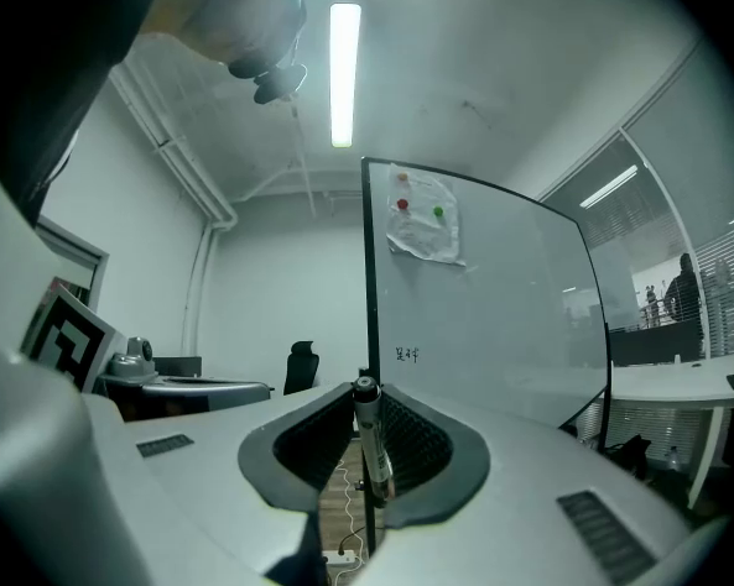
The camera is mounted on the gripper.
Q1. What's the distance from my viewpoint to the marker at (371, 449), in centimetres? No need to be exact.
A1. It's roughly 11cm from the lens.

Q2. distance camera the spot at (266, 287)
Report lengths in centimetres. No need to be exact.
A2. That's 212cm.

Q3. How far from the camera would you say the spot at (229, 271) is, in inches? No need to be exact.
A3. It's about 82in away.

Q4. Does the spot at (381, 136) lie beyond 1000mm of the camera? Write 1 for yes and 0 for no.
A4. 1

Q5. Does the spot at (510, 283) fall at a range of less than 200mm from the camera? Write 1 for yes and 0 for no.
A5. 0

